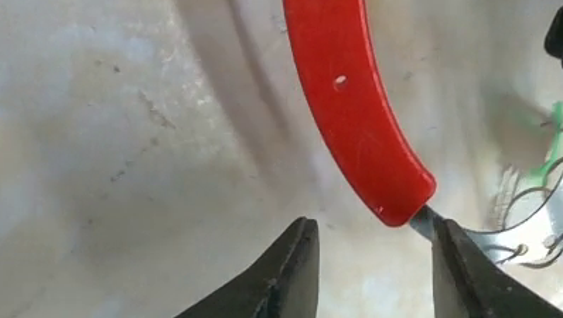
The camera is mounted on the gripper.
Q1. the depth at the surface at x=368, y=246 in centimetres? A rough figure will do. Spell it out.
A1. nineteen centimetres

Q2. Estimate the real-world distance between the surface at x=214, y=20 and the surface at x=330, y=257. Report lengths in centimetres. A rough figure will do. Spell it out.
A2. seven centimetres

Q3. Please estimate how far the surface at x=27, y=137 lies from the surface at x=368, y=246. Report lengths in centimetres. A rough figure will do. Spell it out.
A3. ten centimetres

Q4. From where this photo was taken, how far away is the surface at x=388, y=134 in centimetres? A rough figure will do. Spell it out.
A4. thirteen centimetres

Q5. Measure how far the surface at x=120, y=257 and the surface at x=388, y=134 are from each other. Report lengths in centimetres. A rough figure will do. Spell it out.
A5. seven centimetres

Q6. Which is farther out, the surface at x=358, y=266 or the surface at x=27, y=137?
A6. the surface at x=358, y=266

